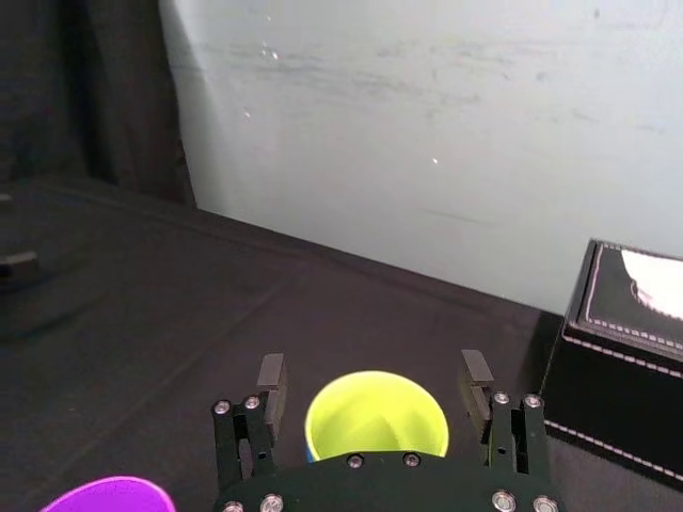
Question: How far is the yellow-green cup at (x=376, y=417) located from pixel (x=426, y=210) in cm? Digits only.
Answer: 53.2

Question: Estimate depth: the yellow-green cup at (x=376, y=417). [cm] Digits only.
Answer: 23.3

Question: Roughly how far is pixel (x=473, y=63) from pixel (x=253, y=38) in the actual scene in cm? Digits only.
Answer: 40.6

